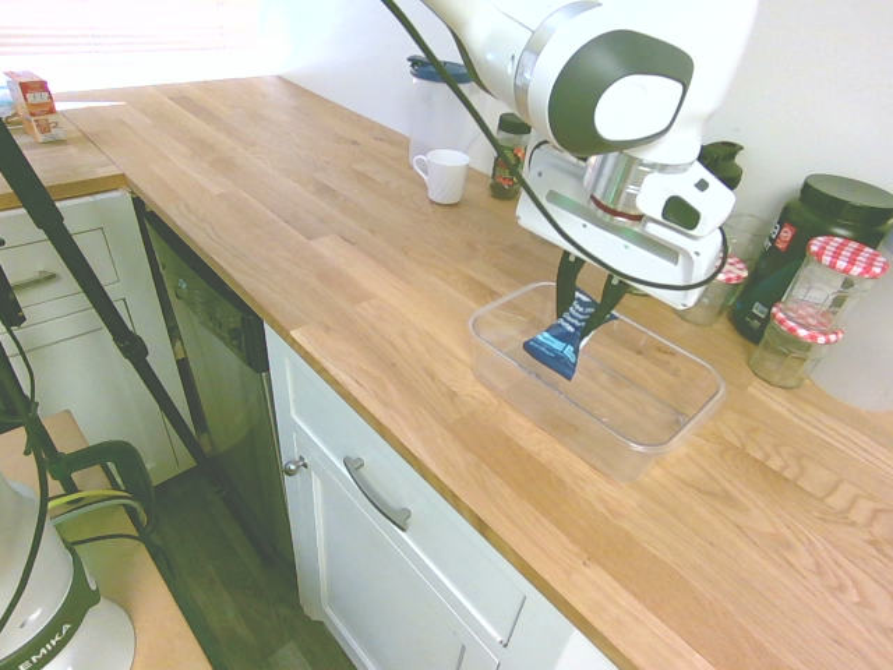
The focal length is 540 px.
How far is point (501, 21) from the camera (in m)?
0.407
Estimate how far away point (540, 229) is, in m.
0.559
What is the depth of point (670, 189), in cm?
44.0
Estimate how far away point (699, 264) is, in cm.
46.2
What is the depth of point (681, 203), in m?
0.440
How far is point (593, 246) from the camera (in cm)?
52.8
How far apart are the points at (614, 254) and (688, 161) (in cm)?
10.5
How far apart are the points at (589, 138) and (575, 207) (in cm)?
15.1
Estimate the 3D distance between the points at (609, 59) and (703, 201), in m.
0.159
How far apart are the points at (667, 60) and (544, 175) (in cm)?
18.0
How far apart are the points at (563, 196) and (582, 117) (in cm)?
16.6
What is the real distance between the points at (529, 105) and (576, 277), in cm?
21.8
